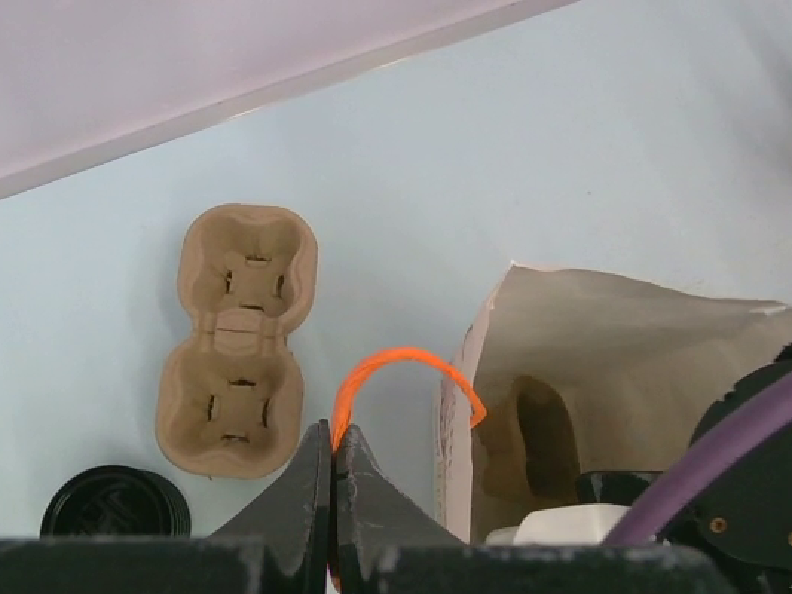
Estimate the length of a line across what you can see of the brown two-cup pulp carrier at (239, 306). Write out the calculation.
Actual size ~ 21.2 cm
Edges: (222, 475), (250, 205)
Size in the image = sqrt((250 - 222)**2 + (475 - 205)**2) = 271 px
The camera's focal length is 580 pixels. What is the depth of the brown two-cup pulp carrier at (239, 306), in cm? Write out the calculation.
Distance from the camera = focal length * actual size / size in the image = 580 * 21.2 / 271 = 45.4 cm
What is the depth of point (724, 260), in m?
0.506
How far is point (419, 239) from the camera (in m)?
0.520
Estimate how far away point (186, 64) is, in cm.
51.9
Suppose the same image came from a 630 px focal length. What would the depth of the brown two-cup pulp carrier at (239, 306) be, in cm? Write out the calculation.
Distance from the camera = focal length * actual size / size in the image = 630 * 21.2 / 271 = 49.3 cm
